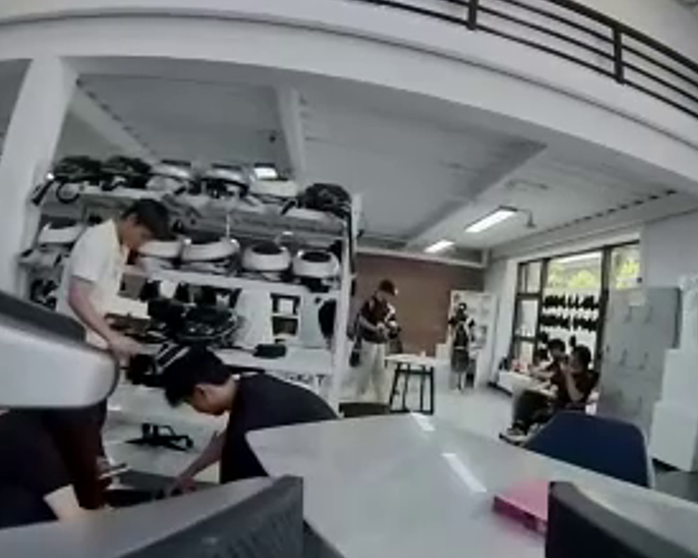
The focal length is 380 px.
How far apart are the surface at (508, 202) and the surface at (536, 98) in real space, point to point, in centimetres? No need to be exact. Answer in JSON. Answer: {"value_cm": 234}
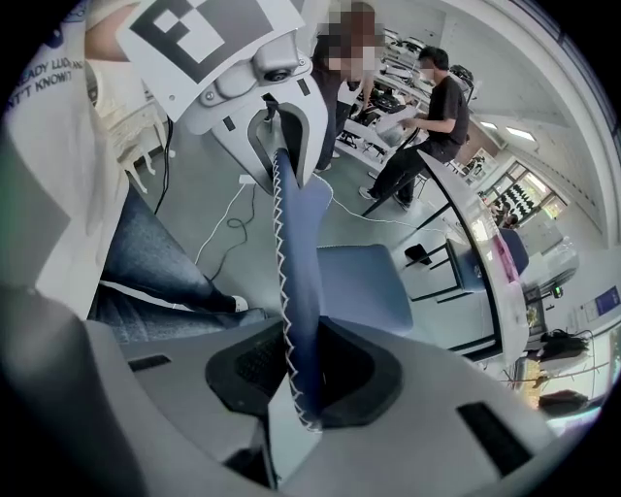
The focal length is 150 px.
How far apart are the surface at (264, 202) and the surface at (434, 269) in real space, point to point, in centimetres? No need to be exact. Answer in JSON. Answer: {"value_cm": 180}
